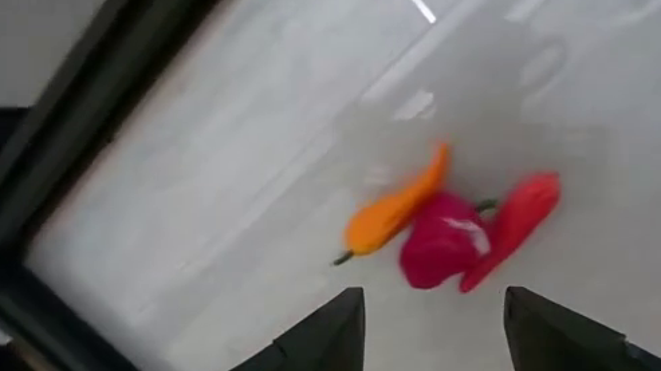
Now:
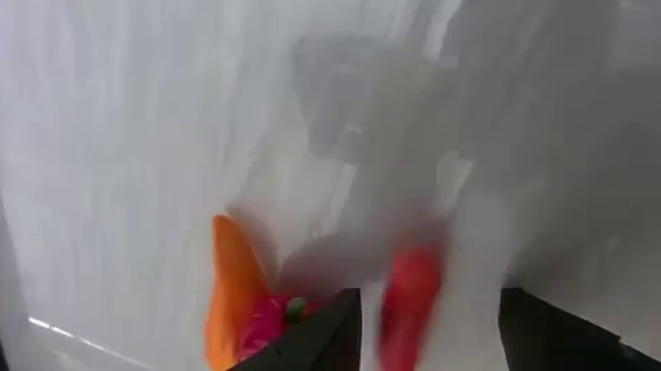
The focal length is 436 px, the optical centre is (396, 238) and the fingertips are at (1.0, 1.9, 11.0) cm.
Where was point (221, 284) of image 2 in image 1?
[412, 188]
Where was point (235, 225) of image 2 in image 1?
[448, 152]
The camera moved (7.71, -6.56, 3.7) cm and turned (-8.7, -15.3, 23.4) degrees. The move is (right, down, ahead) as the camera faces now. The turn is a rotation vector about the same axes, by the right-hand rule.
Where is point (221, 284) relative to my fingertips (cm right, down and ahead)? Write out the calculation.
In image 1: (412, 188)
Lens distortion: small
Corrected for the turn = (412, 188) rotated by (8.7, 15.3, -23.4) degrees = (494, 90)
Parallax in x = 494 − 221 = 273 px
Pixels from centre = 494 − 396 = 98 px
Depth = (focal length × move right − pixels from centre × move ahead) ÷ parallax = (436 × 7.71 − 98 × 3.7) ÷ 273 = (3361.56 − 362.6) ÷ 273 = 2998.96 ÷ 273 = 11.0 cm
Right of the camera = (x − centre x) × depth ÷ focal length = (221 − 396) × 11.0 ÷ 436 = -4.4 cm
Down from the camera = (y − centre y) × depth ÷ focal length = (284 − 238) × 11.0 ÷ 436 = 1.2 cm
Offset = (right, down, depth) − fingertips = (-4.4, 1.2, 11.0) − (1.0, 1.9, 11.0) = (-5.4, -0.7, 0.0) cm
If I closed now, would that point be between the fingertips? no
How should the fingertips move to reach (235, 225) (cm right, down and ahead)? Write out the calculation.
In image 1: (448, 152)
Lens distortion: small
Corrected for the turn = (448, 152) rotated by (8.7, 15.3, -23.4) degrees = (517, 34)
Parallax in x = 517 − 235 = 282 px
Pixels from centre = 517 − 396 = 121 px
Depth = (focal length × move right − pixels from centre × move ahead) ÷ parallax = (436 × 7.71 − 121 × 3.7) ÷ 282 = (3361.56 − 447.7) ÷ 282 = 2913.86 ÷ 282 = 10.3 cm
Right of the camera = (x − centre x) × depth ÷ focal length = (235 − 396) × 10.3 ÷ 436 = -3.8 cm
Down from the camera = (y − centre y) × depth ÷ focal length = (225 − 238) × 10.3 ÷ 436 = -0.3 cm
Offset = (right, down, depth) − fingertips = (-3.8, -0.3, 10.3) − (1.0, 1.9, 11.0) = (-4.8, -2.2, -0.7) cm
If I closed now, would that point be between the fingertips? no
